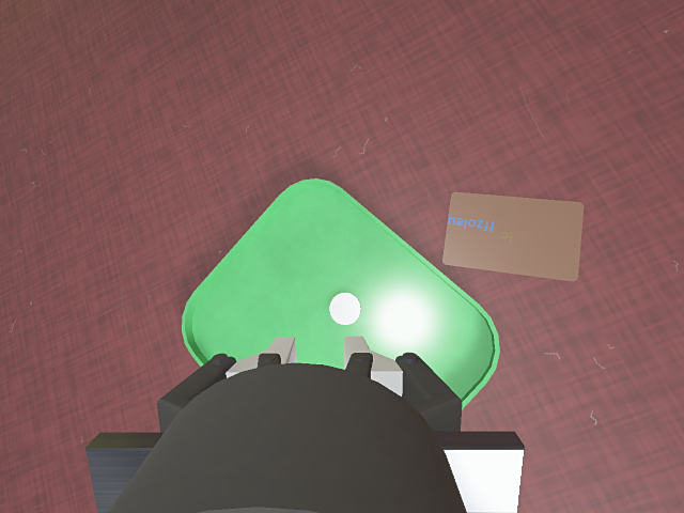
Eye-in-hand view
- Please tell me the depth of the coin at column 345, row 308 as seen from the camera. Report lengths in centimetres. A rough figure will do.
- About 26cm.
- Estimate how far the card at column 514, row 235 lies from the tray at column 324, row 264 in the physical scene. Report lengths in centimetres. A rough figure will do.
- roughly 14cm
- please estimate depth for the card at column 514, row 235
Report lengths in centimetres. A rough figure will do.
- Maybe 25cm.
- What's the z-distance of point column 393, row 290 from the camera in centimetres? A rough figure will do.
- It's 26cm away.
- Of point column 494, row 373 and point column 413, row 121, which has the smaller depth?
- Point column 494, row 373 is closest.
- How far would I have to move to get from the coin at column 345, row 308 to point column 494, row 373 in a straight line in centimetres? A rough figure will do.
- They're about 11cm apart.
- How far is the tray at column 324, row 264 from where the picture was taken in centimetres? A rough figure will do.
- I'd estimate 27cm.
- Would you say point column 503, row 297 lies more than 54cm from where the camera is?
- No.
